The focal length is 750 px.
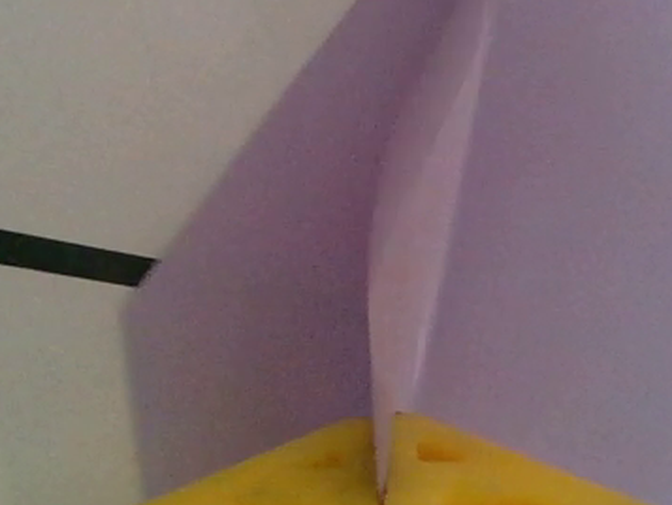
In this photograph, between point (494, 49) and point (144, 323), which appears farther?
point (494, 49)

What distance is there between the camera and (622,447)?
14.0 centimetres

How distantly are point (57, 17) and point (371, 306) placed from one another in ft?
0.19

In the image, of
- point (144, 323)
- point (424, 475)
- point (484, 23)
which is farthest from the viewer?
point (484, 23)

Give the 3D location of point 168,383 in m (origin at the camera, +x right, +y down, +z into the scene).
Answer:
(-0.021, 0.017, 0.098)

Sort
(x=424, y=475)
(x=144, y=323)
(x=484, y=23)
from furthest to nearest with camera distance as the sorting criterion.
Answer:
1. (x=484, y=23)
2. (x=144, y=323)
3. (x=424, y=475)

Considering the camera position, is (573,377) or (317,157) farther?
(573,377)

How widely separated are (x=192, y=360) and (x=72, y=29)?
0.146 ft

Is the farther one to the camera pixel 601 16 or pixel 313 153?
pixel 601 16

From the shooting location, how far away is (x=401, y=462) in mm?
79

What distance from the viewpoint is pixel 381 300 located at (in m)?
0.11

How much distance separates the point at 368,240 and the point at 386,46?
0.097 ft

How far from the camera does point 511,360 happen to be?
12.6cm

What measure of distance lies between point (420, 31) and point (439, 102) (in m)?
0.01

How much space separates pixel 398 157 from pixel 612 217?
0.05 meters

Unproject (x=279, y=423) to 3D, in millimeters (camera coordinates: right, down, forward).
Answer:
(-8, 23, 106)

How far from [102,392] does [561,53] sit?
0.09 m

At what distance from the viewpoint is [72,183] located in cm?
9.1

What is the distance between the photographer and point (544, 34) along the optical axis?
126mm

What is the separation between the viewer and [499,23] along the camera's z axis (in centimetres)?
12.1

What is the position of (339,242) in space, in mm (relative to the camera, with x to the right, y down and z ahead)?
(1, -2, 109)

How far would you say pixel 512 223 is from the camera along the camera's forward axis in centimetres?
12.5

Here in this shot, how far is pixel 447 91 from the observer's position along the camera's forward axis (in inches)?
4.59
